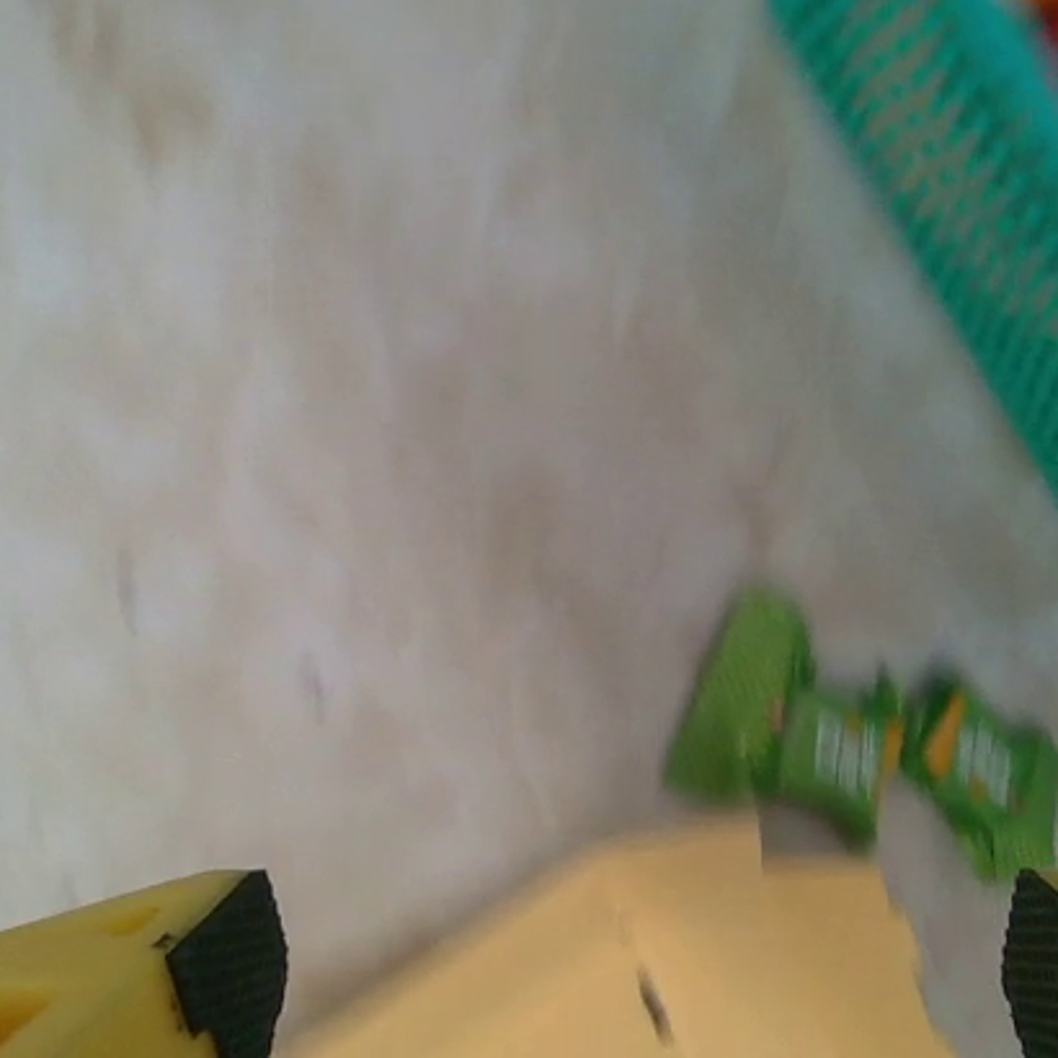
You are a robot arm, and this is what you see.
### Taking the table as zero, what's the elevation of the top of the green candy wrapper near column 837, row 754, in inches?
around 0.8 in

